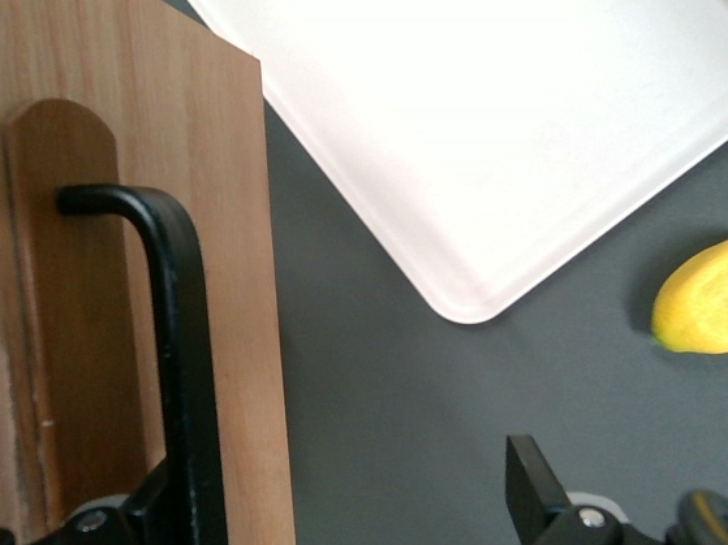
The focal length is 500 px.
- Depth to the tray at <508, 116>, please. I need it in cm. Answer in JSON.
- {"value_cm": 34.1}
- Locate a handle and estimate the distance from the camera (cm). Answer in JSON.
- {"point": [176, 350], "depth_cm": 11.1}
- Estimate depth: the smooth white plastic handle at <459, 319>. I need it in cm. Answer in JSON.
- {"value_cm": null}
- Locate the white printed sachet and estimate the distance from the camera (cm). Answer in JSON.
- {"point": null, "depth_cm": null}
